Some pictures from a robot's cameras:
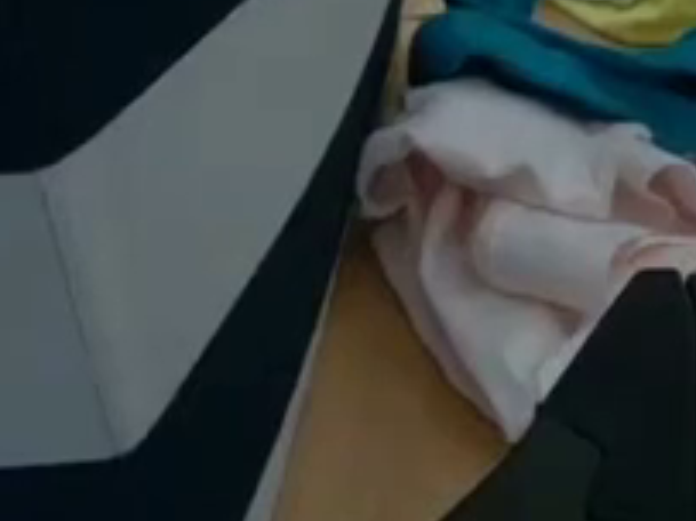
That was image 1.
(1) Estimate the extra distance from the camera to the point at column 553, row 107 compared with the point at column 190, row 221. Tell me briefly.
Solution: 140 millimeters more distance.
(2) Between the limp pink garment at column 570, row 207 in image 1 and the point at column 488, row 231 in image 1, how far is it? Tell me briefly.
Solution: About 27 millimeters.
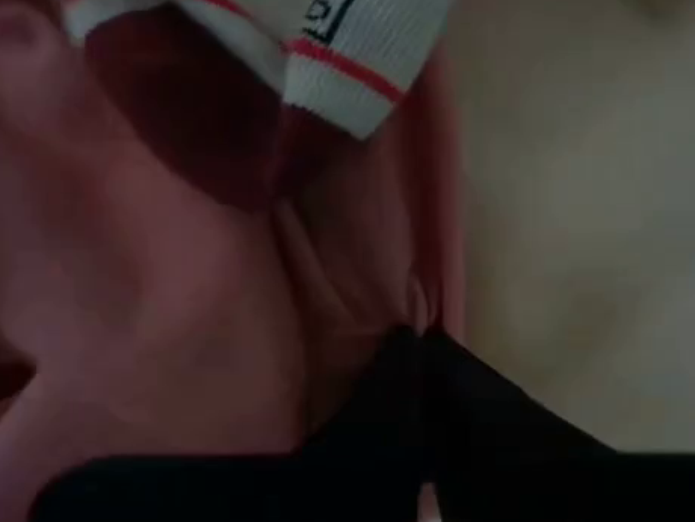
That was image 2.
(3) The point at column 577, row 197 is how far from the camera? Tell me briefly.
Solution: The camera is 103 millimeters from the point at column 577, row 197.
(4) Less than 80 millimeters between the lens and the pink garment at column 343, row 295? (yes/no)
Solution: No
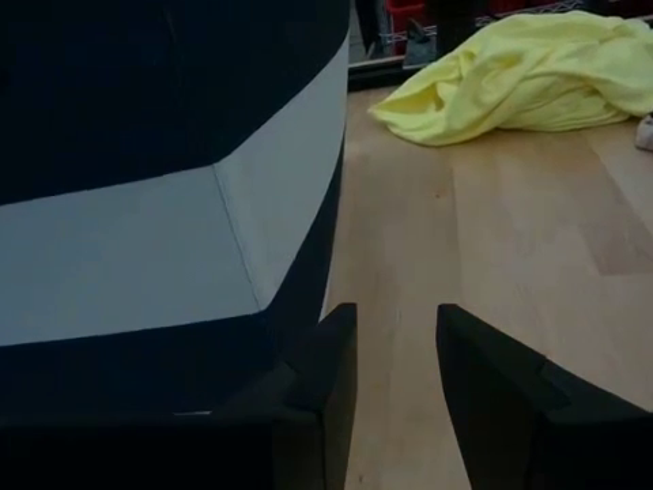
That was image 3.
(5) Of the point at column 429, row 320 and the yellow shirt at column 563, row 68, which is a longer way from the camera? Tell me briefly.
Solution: The yellow shirt at column 563, row 68 is farther.
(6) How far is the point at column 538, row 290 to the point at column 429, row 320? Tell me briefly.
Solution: I'd say 74 millimeters.
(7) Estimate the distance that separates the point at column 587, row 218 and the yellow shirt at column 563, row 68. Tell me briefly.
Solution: Estimated: 182 millimeters.
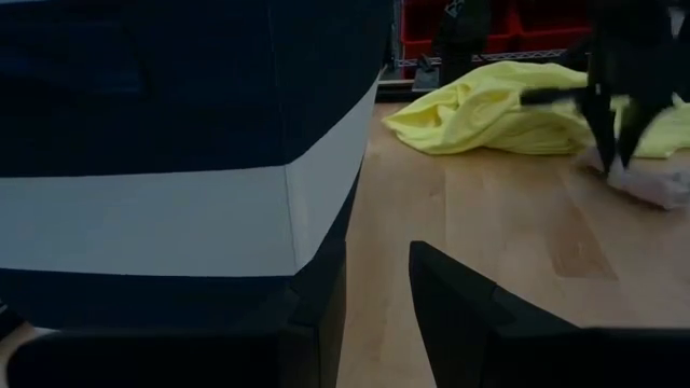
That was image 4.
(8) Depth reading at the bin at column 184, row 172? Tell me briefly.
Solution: I'd say 150 millimeters.
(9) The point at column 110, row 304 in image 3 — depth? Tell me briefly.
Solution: I'd say 180 millimeters.
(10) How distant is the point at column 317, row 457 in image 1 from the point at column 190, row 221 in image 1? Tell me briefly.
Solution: Just about 135 millimeters.
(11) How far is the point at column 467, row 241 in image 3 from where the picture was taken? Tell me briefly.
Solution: Close to 334 millimeters.
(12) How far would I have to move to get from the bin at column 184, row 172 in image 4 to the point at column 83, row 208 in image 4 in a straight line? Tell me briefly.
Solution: I'd say 63 millimeters.
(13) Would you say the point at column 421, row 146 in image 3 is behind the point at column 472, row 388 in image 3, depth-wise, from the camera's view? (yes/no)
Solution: Yes
